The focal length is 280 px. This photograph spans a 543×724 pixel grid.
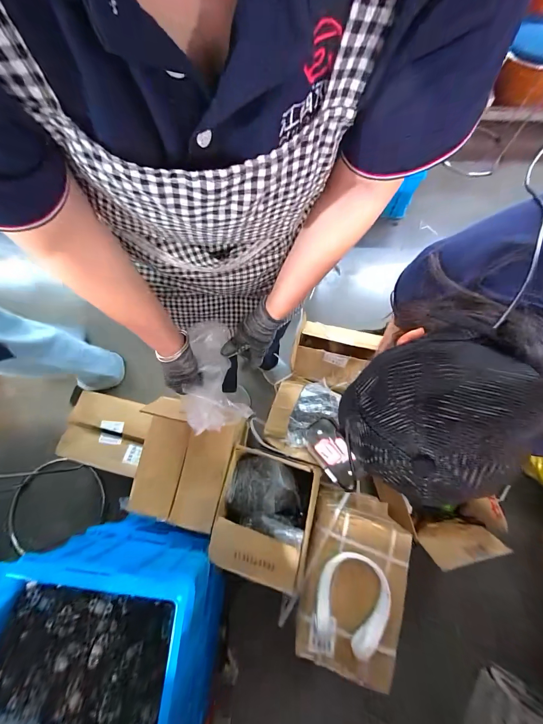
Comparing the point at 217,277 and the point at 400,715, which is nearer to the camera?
the point at 217,277

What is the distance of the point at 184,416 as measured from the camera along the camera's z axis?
829 mm

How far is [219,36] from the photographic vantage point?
0.528ft

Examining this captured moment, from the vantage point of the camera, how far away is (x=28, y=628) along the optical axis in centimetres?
51.9

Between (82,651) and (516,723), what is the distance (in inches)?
45.27

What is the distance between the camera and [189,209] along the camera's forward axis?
0.222m

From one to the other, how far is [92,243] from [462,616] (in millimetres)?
1442

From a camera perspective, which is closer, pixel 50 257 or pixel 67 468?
pixel 50 257

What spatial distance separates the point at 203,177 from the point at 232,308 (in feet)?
1.238

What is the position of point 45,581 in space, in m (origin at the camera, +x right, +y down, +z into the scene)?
(-0.447, 0.433, 0.560)

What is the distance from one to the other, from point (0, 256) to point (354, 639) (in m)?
2.010

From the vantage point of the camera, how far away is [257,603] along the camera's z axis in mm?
998

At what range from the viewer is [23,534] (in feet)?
3.244

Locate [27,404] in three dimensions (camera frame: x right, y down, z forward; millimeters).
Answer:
(-1097, 192, 1276)

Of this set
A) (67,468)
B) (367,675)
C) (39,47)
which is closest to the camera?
(39,47)

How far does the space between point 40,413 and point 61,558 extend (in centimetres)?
94.6

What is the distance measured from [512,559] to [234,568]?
101.2 centimetres

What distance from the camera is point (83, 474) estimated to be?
1161 millimetres

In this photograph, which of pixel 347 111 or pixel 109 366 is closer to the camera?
pixel 347 111

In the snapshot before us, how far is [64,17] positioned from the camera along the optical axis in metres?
0.128

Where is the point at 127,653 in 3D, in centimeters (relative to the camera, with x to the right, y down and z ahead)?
(-26.6, 53.7, 52.3)

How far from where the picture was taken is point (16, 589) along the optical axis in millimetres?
561

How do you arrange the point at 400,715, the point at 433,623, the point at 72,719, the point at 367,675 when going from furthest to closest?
the point at 433,623
the point at 400,715
the point at 367,675
the point at 72,719
